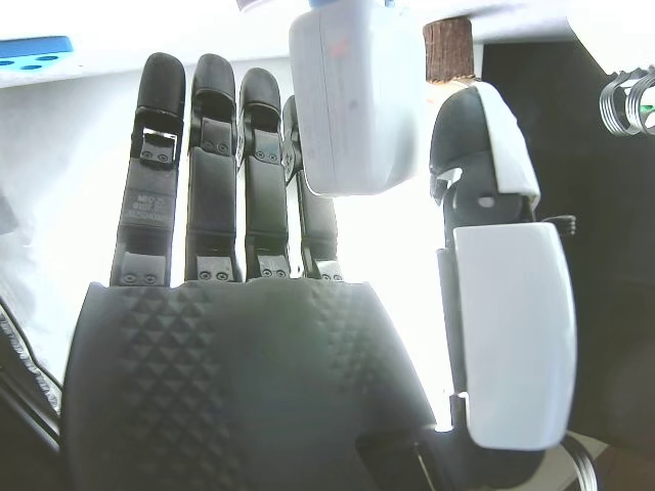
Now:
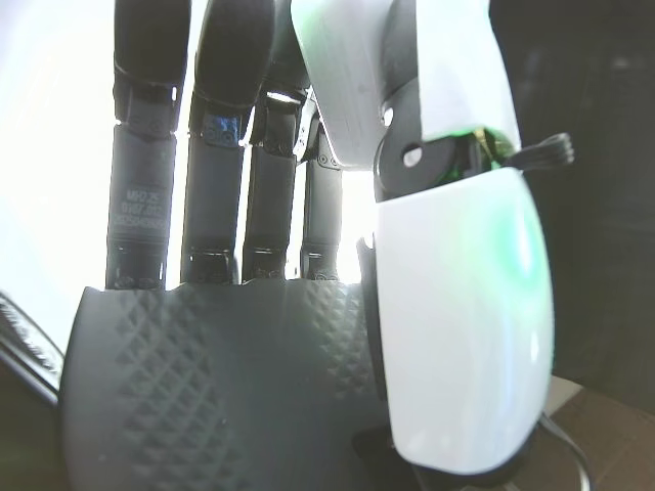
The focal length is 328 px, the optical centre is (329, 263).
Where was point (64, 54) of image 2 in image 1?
[115, 156]
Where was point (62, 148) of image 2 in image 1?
[106, 233]
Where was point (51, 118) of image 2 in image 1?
[99, 208]
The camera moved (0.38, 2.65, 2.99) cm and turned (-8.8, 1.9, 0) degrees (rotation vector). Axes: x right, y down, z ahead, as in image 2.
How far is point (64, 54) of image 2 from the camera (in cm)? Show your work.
Same point in image 1: (115, 156)
Lens distortion: too large to triangulate
Estimated depth ~ 27.8 cm
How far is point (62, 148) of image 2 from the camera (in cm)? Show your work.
Same point in image 1: (106, 233)
Lens distortion: too large to triangulate
Estimated depth ~ 30.6 cm
